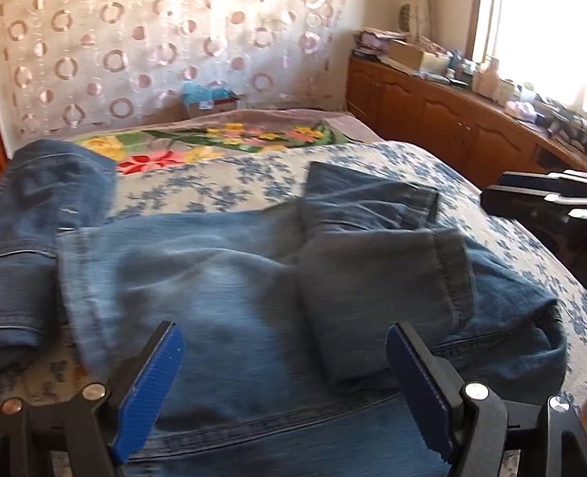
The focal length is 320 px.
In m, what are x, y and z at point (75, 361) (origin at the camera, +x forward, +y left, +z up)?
(0.179, 0.158, -0.089)

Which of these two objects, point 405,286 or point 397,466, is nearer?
point 397,466

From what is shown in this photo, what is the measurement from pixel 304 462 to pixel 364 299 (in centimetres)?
9.5

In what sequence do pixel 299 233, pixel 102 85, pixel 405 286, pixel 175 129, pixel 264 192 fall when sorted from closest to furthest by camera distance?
1. pixel 405 286
2. pixel 299 233
3. pixel 264 192
4. pixel 175 129
5. pixel 102 85

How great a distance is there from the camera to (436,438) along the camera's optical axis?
0.208 ft

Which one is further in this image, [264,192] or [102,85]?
[102,85]

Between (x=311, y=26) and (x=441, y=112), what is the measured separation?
1.04 metres

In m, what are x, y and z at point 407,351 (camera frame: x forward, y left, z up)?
(0.091, -0.036, -0.035)

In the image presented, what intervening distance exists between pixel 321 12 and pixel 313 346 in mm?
2217

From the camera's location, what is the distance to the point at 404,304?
0.17 m

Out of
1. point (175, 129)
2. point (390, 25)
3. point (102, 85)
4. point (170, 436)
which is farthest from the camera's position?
point (390, 25)

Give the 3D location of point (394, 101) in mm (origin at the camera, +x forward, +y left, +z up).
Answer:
(1752, -622, 840)

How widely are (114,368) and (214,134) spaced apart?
3.856ft

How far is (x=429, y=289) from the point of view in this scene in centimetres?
17.1

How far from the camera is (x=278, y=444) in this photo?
0.416 feet

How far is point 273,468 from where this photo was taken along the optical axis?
11.8 centimetres

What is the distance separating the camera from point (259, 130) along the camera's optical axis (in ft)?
4.12

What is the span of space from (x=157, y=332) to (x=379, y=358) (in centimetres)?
11.2

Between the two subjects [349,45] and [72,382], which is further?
[349,45]

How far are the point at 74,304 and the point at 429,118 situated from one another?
1.78 metres

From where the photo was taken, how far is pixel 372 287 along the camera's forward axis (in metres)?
0.18

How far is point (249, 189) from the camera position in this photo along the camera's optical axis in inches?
14.44

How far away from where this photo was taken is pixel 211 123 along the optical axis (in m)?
1.24
